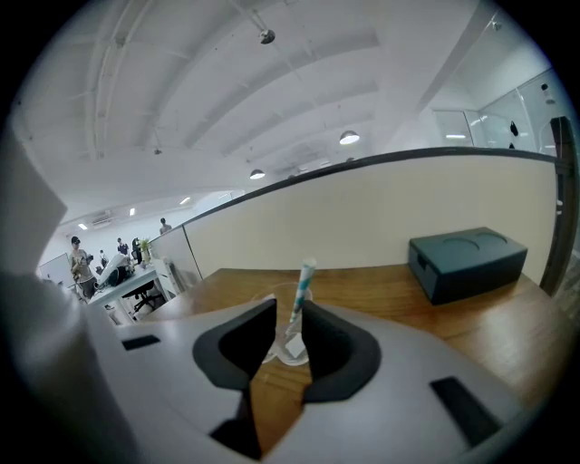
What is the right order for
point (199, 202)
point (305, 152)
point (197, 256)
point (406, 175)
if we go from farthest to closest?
1. point (199, 202)
2. point (305, 152)
3. point (197, 256)
4. point (406, 175)

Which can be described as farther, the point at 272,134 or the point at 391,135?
the point at 272,134

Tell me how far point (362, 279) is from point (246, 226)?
15.76 inches

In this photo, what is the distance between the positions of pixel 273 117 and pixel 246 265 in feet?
14.521

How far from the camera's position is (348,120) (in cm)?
364.9

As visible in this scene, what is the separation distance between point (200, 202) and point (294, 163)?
5.306 meters

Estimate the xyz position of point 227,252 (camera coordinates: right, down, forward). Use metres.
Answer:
(-0.278, 0.086, 0.567)

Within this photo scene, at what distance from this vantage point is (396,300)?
0.200 m

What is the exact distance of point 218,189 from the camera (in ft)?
16.753

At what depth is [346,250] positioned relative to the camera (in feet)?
1.148

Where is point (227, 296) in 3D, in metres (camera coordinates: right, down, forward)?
(-0.189, 0.188, 0.361)

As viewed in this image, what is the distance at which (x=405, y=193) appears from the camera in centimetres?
25.5

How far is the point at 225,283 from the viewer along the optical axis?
452 millimetres

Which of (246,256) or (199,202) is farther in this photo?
(199,202)

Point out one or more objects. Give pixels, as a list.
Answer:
- cup [288, 349]
- straw [302, 288]

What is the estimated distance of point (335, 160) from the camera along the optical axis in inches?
214.85

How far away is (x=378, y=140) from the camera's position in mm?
3759

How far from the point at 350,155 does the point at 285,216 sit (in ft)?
20.924
